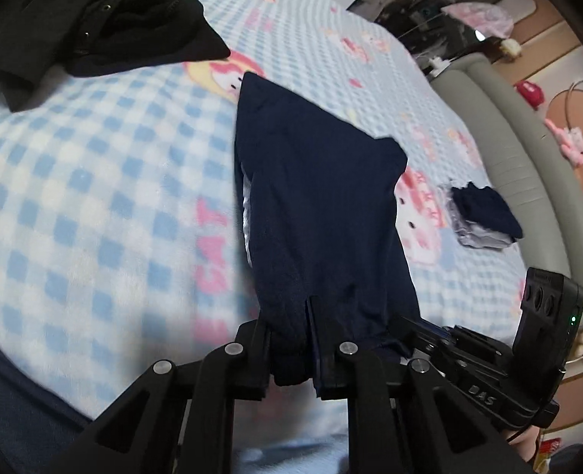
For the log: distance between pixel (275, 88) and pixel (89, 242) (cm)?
22.7 centimetres.

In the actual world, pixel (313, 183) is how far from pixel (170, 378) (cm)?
15.6 centimetres.

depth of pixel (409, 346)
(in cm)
15.6 centimetres.

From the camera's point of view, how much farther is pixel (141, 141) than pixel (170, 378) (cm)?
7.2 centimetres.

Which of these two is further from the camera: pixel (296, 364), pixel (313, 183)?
Pixel (313, 183).

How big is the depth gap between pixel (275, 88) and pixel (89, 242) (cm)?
12.9 centimetres.

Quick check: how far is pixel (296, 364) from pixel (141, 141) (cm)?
16.4 centimetres.

